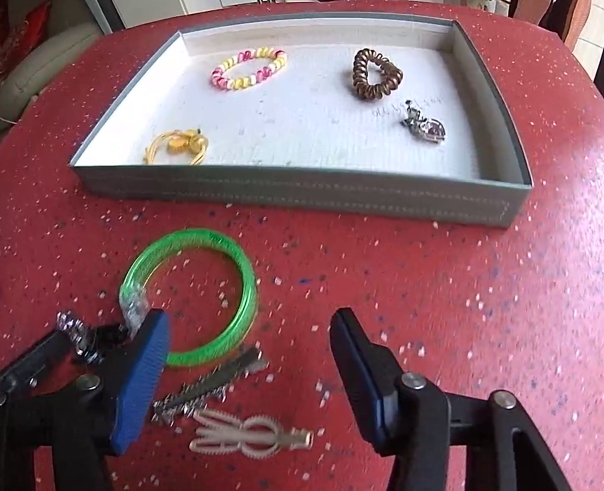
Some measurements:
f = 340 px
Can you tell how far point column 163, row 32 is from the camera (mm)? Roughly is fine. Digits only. 386
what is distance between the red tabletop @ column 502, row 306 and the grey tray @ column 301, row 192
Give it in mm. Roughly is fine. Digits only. 123
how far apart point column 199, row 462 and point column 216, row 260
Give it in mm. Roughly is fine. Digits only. 108
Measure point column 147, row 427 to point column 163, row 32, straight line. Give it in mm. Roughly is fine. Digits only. 491
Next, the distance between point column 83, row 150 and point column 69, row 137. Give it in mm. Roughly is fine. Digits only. 123
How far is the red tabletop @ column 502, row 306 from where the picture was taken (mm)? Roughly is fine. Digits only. 148
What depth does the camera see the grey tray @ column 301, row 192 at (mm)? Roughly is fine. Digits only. 175
